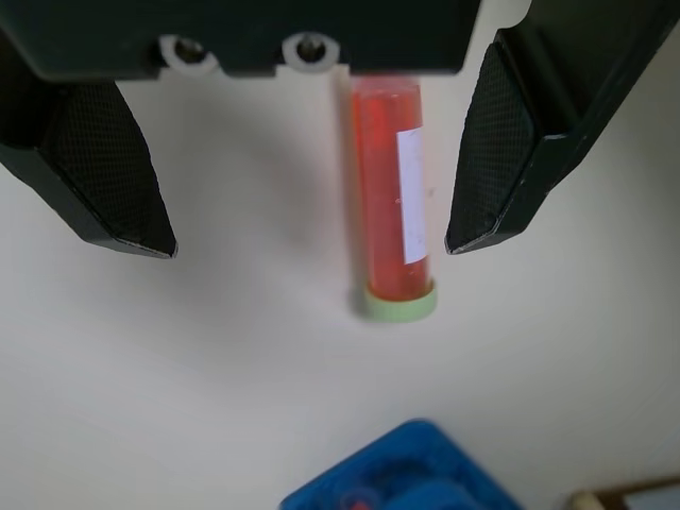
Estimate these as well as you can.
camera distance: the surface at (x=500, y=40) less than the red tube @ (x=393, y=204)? yes
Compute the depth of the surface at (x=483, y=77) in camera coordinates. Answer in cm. 7.4 centimeters
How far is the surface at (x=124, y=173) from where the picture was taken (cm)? 8.0 centimeters
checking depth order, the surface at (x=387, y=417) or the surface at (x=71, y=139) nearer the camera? the surface at (x=71, y=139)
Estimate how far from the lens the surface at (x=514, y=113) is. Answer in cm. 6.5 centimeters
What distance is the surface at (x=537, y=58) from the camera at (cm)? 6.4 centimeters
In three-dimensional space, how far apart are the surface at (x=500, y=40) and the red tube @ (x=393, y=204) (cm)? 10.6 centimeters
